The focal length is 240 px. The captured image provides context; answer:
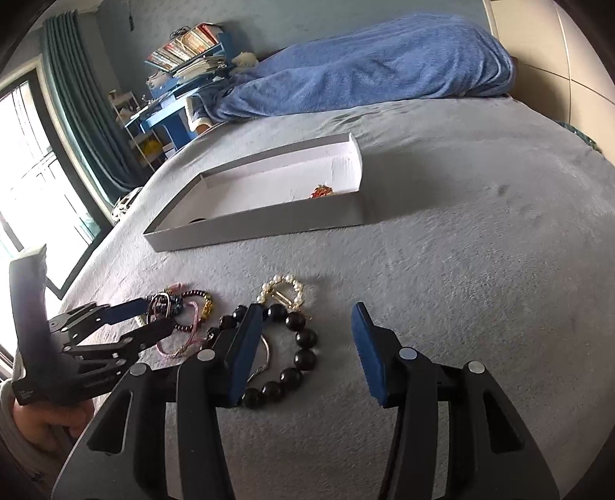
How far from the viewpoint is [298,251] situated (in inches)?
8.63

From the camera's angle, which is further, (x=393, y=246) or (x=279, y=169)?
(x=279, y=169)

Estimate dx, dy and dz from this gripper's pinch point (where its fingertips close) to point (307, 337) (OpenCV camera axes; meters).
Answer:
(0.001, 0.019, 0.017)

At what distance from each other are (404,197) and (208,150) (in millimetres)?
686

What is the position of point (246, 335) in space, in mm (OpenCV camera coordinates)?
(-24, 35, 92)

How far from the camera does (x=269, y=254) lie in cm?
22.7

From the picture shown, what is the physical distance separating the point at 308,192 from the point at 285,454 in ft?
0.890

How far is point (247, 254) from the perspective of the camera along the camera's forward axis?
9.35 inches

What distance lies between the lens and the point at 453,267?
156 mm

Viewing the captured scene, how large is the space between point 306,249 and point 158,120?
1728mm

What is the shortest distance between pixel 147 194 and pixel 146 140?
5.713ft

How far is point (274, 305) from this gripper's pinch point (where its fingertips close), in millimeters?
41

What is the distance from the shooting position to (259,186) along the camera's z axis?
0.349m

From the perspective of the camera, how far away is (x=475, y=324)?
120mm

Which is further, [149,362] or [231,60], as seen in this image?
[231,60]

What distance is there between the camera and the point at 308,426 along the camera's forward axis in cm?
10.9

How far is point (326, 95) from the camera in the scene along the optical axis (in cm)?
72.5

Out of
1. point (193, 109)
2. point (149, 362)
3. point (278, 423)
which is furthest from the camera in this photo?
point (193, 109)

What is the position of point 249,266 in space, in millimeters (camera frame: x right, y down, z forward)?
(-53, 14, 224)

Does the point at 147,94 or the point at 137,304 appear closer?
the point at 137,304

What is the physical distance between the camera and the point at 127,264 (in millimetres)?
315

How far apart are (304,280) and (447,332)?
0.384 feet

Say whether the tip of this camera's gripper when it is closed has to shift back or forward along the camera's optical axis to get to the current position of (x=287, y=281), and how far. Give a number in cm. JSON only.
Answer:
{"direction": "forward", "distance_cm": 5.8}

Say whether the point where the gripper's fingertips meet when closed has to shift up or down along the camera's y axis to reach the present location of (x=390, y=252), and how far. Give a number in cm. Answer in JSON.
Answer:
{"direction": "up", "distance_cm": 3.6}

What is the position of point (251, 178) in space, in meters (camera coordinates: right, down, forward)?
(-0.090, -0.125, 0.384)

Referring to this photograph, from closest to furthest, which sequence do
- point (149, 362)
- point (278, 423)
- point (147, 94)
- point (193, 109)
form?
point (278, 423), point (149, 362), point (193, 109), point (147, 94)

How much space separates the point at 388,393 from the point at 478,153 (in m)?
0.367
